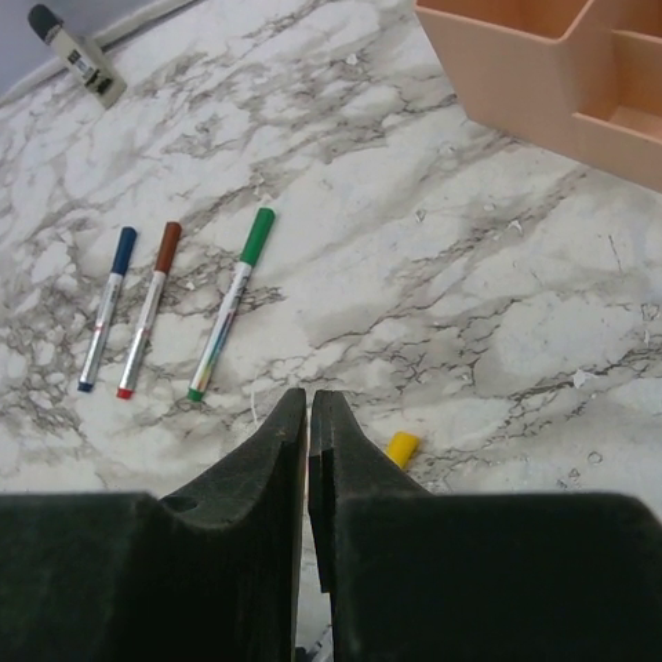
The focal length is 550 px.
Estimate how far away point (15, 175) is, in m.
0.610
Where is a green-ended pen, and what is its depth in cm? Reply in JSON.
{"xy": [265, 219], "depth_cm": 37.9}
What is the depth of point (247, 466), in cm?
9.0
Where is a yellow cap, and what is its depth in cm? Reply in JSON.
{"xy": [403, 444], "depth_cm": 28.0}
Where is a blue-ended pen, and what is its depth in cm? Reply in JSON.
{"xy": [127, 237], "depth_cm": 45.4}
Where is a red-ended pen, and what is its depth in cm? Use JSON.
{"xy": [173, 228], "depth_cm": 42.6}
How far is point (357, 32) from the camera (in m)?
0.401
